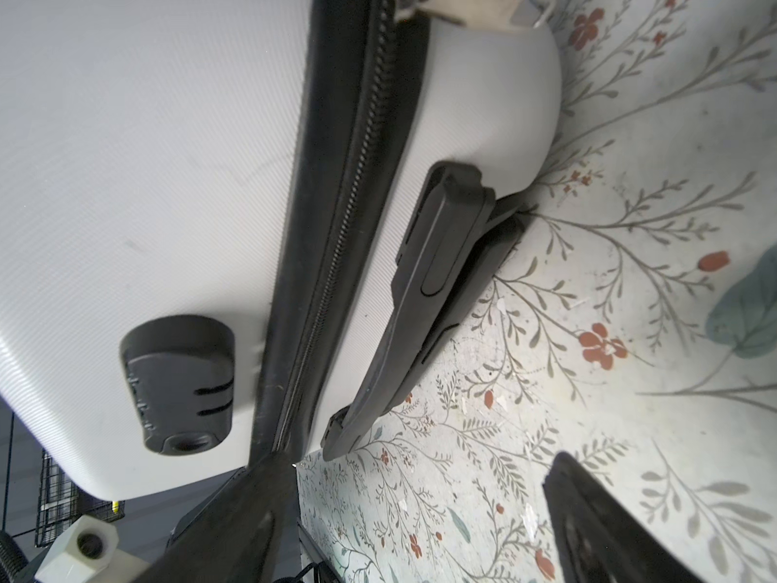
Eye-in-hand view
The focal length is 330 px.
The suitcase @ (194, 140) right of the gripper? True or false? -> false
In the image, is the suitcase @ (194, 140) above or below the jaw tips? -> above
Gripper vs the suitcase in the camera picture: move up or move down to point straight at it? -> up
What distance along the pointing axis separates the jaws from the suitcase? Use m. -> 0.018 m
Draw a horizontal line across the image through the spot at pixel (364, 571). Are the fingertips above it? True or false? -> true
